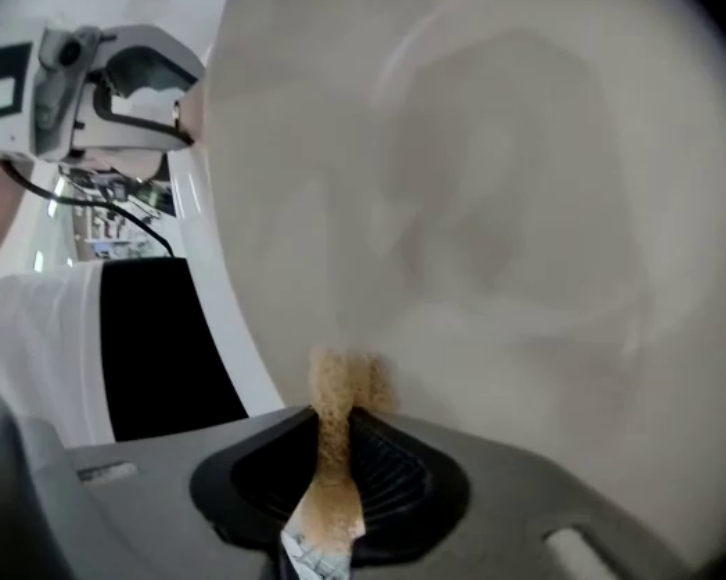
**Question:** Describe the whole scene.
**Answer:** A gripper with black fingertips reaches in from the bottom of the view, over a large, smooth, pale surface with a curved white edge. A speckled tan item sits between its fingertips. On the left are a grey device with a cable, some white and black areas, and a bright, blurry room behind.

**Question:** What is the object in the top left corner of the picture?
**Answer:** A grey device with a looped handle

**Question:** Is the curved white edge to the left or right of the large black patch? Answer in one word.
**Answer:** Right

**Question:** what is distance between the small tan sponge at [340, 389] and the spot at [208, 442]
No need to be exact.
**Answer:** About 6 cm.

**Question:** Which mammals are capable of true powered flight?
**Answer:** Bats

